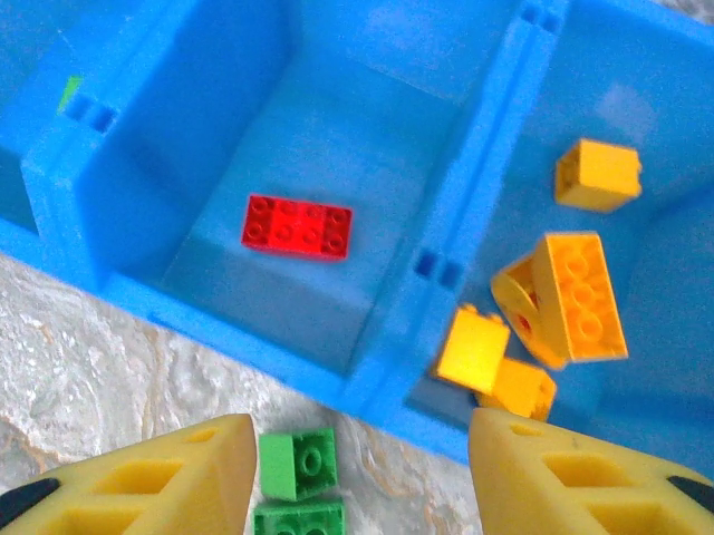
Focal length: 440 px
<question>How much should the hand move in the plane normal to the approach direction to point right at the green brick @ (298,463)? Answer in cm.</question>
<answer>You'd move 3.3cm left and 12.0cm down.</answer>
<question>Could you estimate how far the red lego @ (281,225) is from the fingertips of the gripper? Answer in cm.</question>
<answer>It measures 18.5cm.</answer>
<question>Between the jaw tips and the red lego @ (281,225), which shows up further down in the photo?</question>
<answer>In the photo, the jaw tips appear further down.</answer>
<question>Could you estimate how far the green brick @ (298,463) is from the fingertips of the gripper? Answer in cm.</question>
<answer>It measures 15.7cm.</answer>
